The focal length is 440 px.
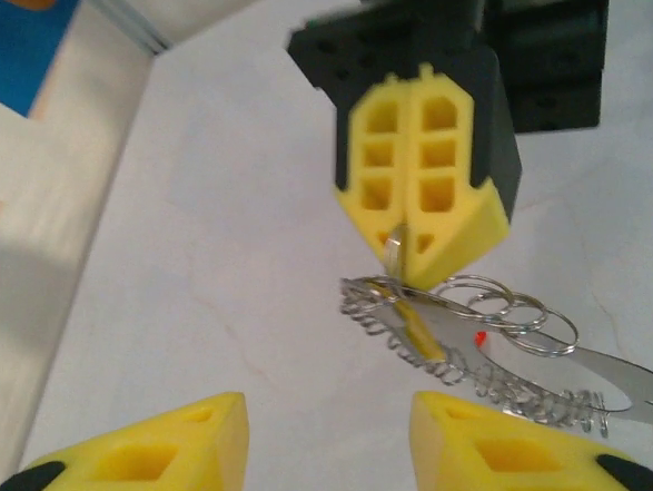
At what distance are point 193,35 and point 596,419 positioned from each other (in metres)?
0.83

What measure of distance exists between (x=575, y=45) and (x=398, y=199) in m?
0.07

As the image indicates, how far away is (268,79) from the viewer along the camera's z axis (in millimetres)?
561

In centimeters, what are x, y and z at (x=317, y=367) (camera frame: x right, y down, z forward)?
(-0.7, 10.0, 35.8)

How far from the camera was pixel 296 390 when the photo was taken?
0.36 meters

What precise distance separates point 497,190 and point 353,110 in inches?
2.06

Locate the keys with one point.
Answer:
(459,354)

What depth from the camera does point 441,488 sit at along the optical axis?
71mm

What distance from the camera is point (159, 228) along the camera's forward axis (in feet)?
1.83

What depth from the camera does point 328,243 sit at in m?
0.40

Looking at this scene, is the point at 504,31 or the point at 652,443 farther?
the point at 652,443

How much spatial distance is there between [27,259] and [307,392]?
0.47 m

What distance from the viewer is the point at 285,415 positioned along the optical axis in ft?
1.17

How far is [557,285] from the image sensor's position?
288mm

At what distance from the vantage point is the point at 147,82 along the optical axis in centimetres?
75.6

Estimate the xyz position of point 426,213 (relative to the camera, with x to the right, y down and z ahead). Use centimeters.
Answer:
(2.9, -0.9, 12.9)

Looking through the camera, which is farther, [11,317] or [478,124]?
[11,317]

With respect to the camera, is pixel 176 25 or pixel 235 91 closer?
pixel 235 91
